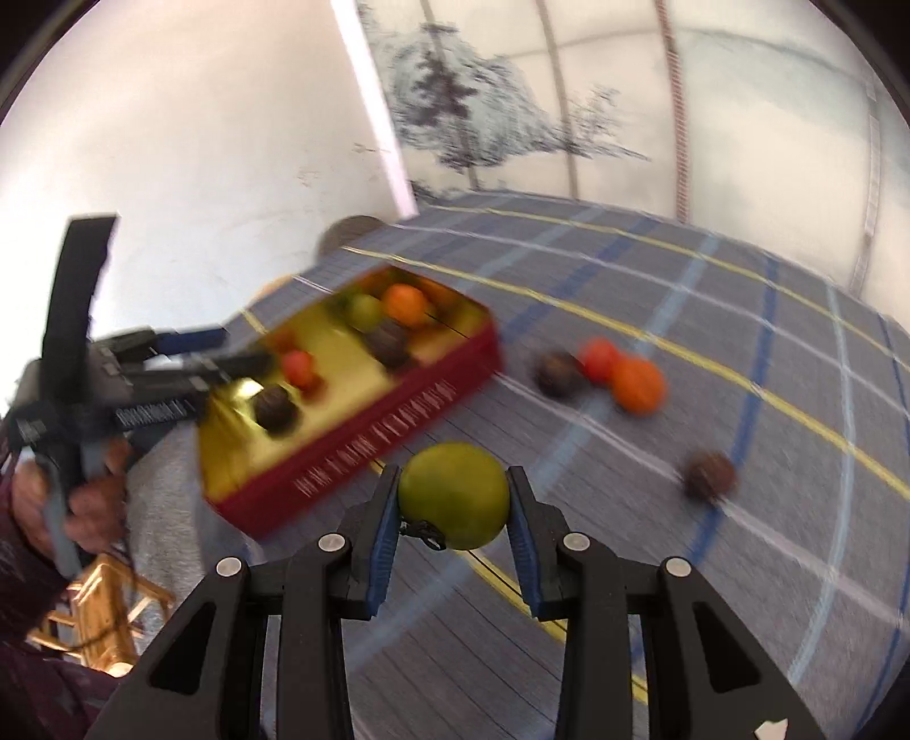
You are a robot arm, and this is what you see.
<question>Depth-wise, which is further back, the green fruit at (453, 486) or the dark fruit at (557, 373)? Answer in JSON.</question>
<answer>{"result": "dark fruit"}</answer>
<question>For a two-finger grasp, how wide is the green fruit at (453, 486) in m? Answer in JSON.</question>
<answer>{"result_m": 0.035}</answer>
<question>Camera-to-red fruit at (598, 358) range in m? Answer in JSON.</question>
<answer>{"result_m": 0.223}</answer>
